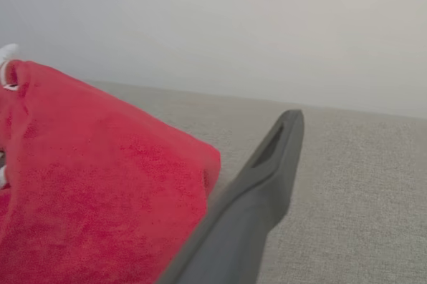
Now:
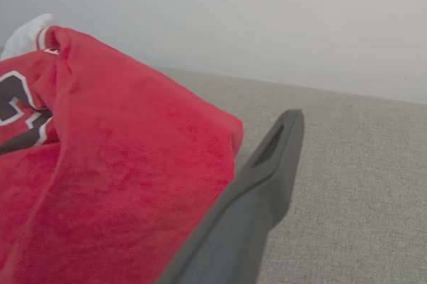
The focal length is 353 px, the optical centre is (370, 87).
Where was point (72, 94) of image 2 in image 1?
[26, 137]
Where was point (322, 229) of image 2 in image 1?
[307, 263]
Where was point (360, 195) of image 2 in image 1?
[348, 223]
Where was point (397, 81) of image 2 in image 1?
[388, 93]
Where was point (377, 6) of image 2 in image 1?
[365, 18]
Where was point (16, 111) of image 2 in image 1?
out of view
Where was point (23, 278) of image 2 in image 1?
out of view
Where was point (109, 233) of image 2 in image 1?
out of view
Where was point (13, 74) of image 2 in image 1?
out of view
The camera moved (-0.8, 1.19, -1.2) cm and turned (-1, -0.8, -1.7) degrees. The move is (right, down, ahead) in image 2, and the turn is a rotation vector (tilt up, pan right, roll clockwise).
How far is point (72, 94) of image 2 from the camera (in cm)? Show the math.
In image 1: (26, 137)
Lens distortion: too large to triangulate
Estimated depth ≈ 16.7 cm
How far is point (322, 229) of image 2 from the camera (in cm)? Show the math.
In image 1: (307, 263)
Lens distortion: small
With the camera's turn undone = (307, 263) rotated by (1, 0.8, 1.7) degrees = (308, 253)
Disparity in y = 253 − 229 = 24 px
Pixels from centre = 253 − 87 = 166 px
Depth = (focal length × move down − pixels from centre × move ahead) ÷ disparity = (353 × 1.19 − 166 × (-1.2)) ÷ 24 = (420.07 − (-199.2)) ÷ 24 = 619.27 ÷ 24 = 25.8 cm
